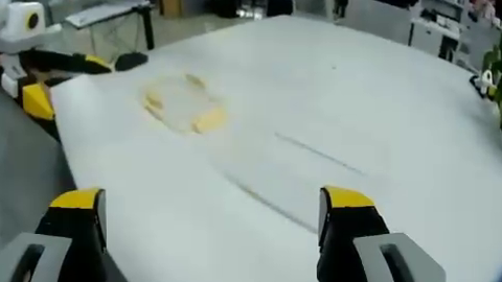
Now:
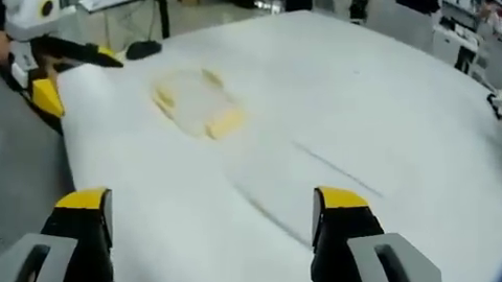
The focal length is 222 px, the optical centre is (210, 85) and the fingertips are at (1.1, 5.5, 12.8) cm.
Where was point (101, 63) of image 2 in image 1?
[89, 71]
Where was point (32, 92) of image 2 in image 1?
[23, 99]
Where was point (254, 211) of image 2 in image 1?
[245, 195]
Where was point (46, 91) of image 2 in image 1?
[37, 97]
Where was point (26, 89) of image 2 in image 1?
[18, 98]
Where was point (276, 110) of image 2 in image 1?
[258, 106]
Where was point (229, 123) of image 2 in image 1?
[214, 121]
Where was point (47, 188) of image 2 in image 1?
[49, 189]
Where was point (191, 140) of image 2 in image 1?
[180, 138]
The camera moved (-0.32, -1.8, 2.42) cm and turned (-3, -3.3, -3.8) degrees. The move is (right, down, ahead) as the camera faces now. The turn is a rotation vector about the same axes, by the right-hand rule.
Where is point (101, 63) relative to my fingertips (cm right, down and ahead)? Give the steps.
In image 1: (89, 71)
Lens distortion: noticeable, but triangulation still works here
Without the rotation = (89, 71) rotated by (3, 3.3, 3.8) degrees = (106, 52)
Parallax in y = 52 - 63 = -11 px
Pixels from centre = 52 - 85 = -33 px
Depth = (focal length * move down - pixels from centre * move ahead) / parallax = (222 * (-1.8) - (-33) * 2.42) / (-11) = (-399.6 - (-79.86)) / (-11) = -319.74 / (-11) = 29.1 cm
Right of the camera: about -15.6 cm
Down from the camera: about -3.3 cm
From the fingertips = (right, down, depth) - fingertips = (-15.6, -3.3, 29.1) - (1.1, 5.5, 12.8) = (-16.7, -8.8, 16.3) cm
Is that point where the fingertips would close? no
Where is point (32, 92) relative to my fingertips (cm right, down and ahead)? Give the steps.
In image 1: (23, 99)
Lens distortion: too large to triangulate
Depth: about 19.0 cm
Right of the camera: about -19.9 cm
Down from the camera: about 0.7 cm
From the fingertips = (right, down, depth) - fingertips = (-19.9, 0.7, 19.0) - (1.1, 5.5, 12.8) = (-21.0, -4.8, 6.2) cm
Is that point where the fingertips would close? no
